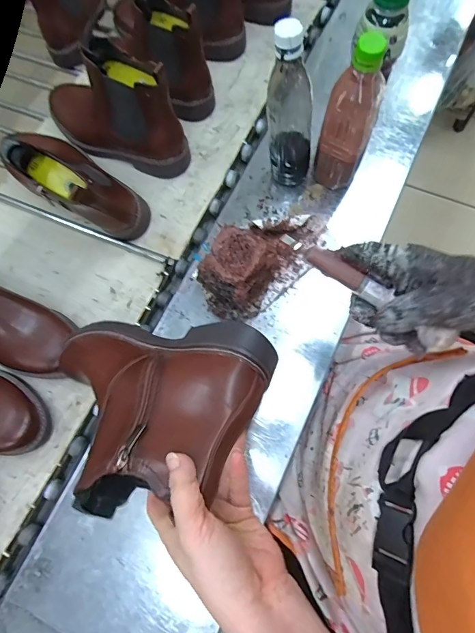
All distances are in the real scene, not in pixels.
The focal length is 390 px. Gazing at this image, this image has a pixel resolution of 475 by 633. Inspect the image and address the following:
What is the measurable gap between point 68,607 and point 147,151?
0.598m

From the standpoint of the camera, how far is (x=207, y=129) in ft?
2.170

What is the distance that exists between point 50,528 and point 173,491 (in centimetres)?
29.0

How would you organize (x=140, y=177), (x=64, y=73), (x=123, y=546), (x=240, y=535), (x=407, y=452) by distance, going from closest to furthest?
1. (x=240, y=535)
2. (x=407, y=452)
3. (x=123, y=546)
4. (x=140, y=177)
5. (x=64, y=73)

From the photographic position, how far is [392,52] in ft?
1.563

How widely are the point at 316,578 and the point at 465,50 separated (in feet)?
4.912

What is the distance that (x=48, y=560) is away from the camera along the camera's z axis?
444 mm

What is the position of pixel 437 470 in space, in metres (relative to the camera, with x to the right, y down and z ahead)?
(0.147, 0.113, 0.284)

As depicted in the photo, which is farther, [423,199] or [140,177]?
[423,199]

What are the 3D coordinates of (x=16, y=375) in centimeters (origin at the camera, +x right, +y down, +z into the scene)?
(-30.4, 8.1, 53.3)

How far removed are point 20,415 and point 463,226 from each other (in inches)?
58.33

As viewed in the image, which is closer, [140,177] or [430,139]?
[140,177]

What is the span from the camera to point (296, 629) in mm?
236

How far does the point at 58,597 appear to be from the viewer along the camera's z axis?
432 mm

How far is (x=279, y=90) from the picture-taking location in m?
0.457

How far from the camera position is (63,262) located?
1.958 feet

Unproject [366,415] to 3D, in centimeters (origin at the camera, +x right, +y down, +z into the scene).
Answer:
(13.0, 10.0, 39.1)

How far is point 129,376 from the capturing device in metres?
0.366

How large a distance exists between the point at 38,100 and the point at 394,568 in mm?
880

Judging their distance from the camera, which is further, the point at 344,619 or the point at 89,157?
the point at 89,157

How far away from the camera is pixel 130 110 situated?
1.799 feet

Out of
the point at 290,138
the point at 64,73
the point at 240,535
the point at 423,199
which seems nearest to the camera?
the point at 240,535

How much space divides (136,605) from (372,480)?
12.11 inches
